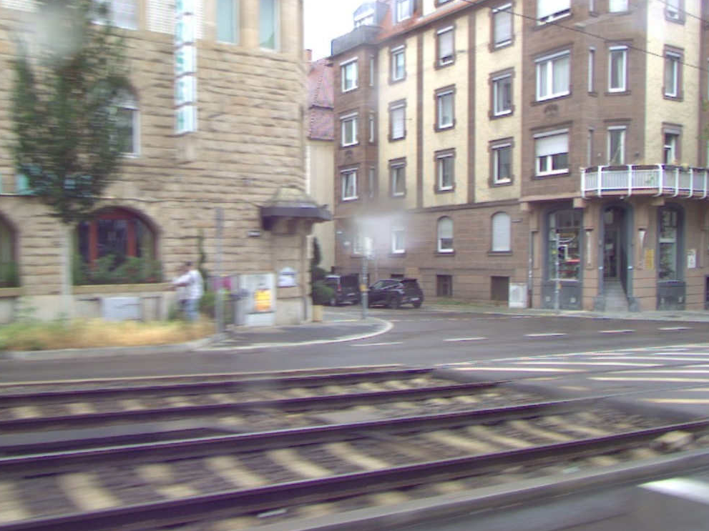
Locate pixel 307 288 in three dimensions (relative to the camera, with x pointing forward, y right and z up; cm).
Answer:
(2371, -162, -75)

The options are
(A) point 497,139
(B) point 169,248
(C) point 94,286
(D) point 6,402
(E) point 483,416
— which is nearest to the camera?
(D) point 6,402

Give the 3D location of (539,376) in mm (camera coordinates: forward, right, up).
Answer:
(10573, 2588, -1547)

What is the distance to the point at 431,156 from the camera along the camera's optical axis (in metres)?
39.9

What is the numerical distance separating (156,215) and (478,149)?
22.4m

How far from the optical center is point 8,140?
13.8m

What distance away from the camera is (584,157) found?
3256 cm

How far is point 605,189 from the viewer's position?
31.9m

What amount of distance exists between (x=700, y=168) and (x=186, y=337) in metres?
26.5

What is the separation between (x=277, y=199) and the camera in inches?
807

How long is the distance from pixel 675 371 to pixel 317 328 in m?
9.34

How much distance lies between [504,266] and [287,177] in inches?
690

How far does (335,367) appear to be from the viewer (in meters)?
11.3

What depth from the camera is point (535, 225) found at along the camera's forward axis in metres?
34.7

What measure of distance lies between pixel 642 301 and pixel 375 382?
2514 cm

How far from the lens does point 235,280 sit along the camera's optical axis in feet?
65.1

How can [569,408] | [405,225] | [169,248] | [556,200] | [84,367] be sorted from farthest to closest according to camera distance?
[405,225] > [556,200] > [169,248] > [84,367] > [569,408]

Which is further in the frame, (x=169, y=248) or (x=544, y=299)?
(x=544, y=299)

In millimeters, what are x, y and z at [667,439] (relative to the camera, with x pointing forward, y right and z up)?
(7480, 3055, -1660)

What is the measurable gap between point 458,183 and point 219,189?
2071 cm

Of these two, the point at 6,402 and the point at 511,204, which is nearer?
the point at 6,402

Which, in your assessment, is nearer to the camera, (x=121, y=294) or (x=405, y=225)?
(x=121, y=294)

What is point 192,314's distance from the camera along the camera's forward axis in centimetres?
1745
